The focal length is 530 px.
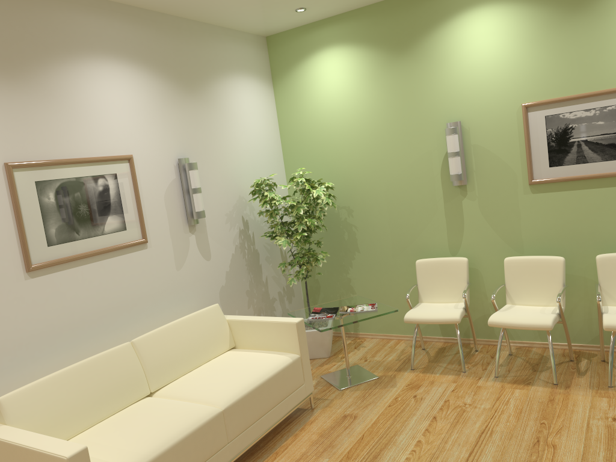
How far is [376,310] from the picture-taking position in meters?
4.52

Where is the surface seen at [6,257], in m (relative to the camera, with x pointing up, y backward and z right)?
(-0.17, -3.30, -1.86)

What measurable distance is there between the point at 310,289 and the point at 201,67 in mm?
2652

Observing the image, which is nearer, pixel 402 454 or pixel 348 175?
pixel 402 454

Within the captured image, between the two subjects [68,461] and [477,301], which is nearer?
[68,461]

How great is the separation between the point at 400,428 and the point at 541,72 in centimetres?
309

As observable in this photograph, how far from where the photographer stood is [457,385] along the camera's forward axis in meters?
4.31

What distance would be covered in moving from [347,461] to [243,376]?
2.93ft

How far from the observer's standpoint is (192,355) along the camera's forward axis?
4013 millimetres

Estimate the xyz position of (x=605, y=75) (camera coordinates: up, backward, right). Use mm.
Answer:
(1232, -4225, 2356)

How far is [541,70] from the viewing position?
4454mm

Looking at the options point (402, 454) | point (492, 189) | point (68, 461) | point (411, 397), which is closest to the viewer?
point (68, 461)

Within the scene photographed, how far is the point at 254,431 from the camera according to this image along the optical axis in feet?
11.7

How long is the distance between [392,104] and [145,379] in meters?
3.33

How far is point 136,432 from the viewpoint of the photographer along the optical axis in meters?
3.08

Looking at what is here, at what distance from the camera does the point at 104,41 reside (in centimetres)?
399

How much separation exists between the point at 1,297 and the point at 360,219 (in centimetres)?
338

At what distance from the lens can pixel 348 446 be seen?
3.60m

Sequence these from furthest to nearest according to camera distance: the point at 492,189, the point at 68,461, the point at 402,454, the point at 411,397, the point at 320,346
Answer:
the point at 320,346, the point at 492,189, the point at 411,397, the point at 402,454, the point at 68,461

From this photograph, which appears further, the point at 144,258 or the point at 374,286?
the point at 374,286

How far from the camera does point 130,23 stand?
4.21m

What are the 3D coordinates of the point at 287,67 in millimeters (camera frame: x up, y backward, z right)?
(1746, -5704, -222)

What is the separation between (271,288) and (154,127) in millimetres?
2098
